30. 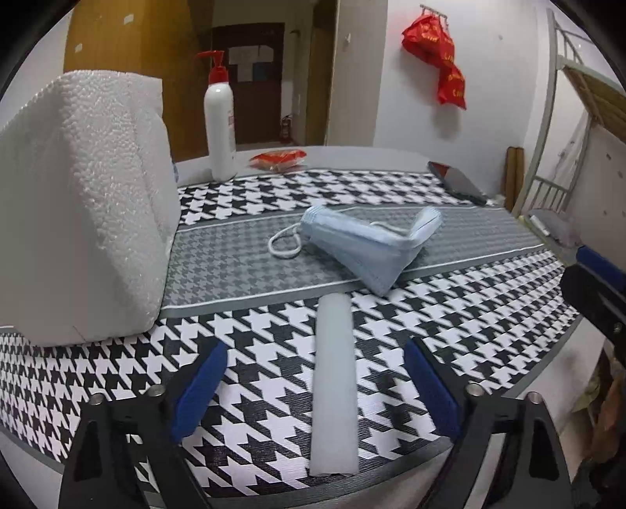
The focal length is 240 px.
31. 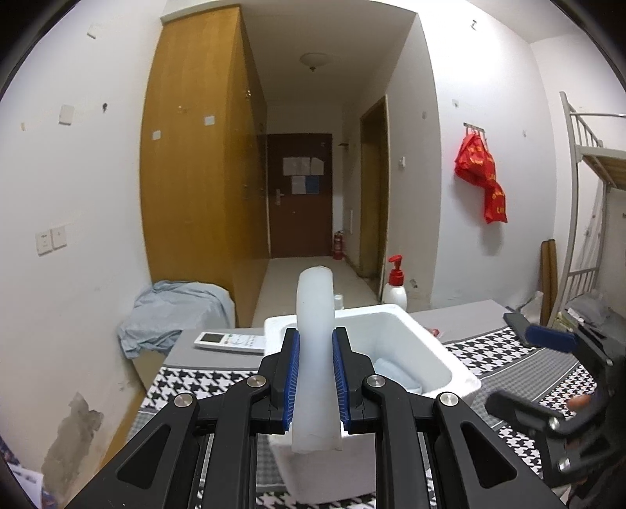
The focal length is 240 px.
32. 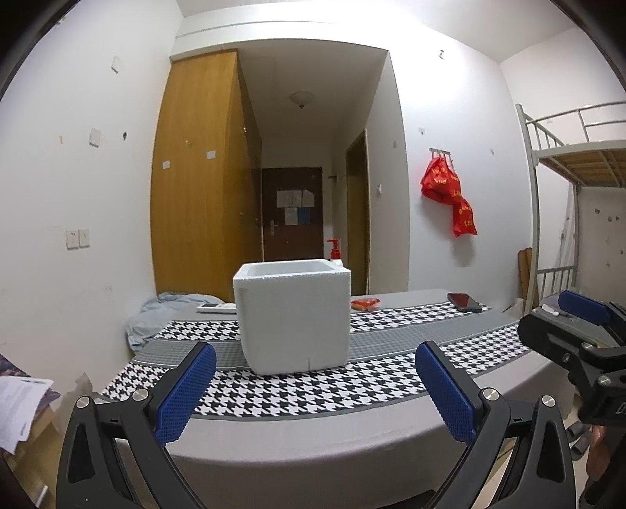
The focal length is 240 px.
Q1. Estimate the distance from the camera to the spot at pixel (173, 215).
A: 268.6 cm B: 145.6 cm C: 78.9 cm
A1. B: 145.6 cm

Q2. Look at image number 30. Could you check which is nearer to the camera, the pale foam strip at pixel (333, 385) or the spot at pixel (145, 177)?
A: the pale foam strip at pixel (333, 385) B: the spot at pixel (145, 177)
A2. A: the pale foam strip at pixel (333, 385)

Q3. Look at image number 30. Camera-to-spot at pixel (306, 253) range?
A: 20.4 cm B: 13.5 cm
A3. A: 20.4 cm

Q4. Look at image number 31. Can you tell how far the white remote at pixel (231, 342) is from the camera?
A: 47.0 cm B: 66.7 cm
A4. A: 47.0 cm

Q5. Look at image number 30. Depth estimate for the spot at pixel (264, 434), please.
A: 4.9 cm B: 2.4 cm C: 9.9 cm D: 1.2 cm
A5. C: 9.9 cm

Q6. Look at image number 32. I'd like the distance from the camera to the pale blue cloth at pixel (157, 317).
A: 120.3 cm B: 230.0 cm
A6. A: 120.3 cm

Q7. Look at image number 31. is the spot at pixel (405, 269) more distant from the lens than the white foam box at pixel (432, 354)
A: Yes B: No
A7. A: Yes

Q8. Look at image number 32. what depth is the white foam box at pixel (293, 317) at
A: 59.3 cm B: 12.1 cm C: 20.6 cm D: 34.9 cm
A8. D: 34.9 cm

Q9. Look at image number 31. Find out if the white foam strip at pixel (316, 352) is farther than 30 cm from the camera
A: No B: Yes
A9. A: No

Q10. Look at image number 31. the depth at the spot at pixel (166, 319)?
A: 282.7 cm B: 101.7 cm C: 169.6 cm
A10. B: 101.7 cm

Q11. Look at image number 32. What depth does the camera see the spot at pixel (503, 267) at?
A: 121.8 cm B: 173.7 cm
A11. B: 173.7 cm

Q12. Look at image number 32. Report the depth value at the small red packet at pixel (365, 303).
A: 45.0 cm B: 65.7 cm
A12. B: 65.7 cm

